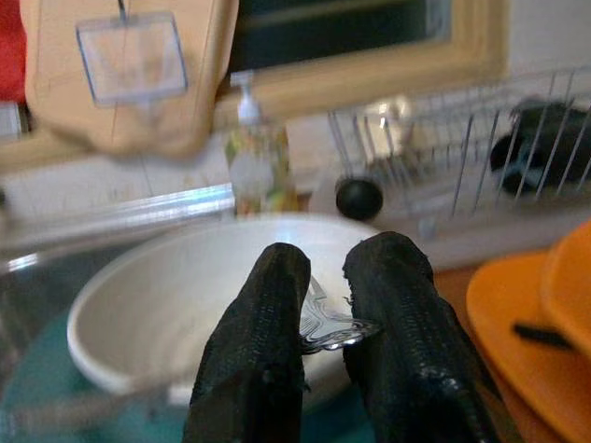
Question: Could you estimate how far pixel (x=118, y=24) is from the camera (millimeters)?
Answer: 485 mm

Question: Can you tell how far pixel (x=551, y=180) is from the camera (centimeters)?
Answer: 36.0 cm

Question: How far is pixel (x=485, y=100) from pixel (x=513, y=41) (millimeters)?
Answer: 92 mm

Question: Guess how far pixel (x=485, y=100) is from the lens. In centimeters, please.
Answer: 57.6 cm

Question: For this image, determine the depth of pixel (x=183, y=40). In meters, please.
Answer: 0.520 m

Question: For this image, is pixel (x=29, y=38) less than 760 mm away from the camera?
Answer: yes

